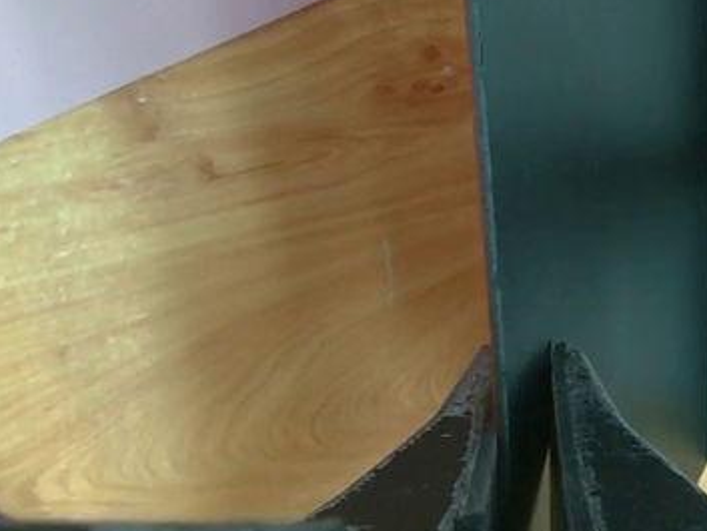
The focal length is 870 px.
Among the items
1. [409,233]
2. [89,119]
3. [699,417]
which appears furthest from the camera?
[699,417]

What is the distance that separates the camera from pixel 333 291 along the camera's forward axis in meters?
0.292

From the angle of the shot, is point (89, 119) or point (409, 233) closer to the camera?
point (89, 119)

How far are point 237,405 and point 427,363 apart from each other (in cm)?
6.4

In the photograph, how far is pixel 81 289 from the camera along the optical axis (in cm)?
28.0

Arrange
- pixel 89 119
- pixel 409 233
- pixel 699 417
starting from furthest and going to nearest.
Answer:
pixel 699 417 > pixel 409 233 > pixel 89 119

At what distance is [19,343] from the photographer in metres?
0.282

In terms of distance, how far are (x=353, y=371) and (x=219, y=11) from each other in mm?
122

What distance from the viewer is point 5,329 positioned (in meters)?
0.280

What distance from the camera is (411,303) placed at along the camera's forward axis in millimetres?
297

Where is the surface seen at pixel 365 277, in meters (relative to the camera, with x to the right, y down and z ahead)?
(0.005, 0.004, 0.292)

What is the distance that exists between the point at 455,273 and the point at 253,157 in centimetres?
7.6

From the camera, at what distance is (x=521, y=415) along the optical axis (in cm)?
11.9

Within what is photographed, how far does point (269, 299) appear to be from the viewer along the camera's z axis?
289 mm

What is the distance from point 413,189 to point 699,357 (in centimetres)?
13.0

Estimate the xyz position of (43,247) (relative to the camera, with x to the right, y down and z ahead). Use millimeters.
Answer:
(-88, -5, 276)

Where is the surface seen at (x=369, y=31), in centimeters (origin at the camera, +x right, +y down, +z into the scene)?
(0.6, -7.3, 27.3)

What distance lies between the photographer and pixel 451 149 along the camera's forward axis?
28.6 cm

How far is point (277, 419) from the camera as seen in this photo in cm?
29.9

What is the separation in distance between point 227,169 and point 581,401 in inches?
7.27

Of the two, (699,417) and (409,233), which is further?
(699,417)

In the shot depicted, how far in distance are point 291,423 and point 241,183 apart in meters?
0.082
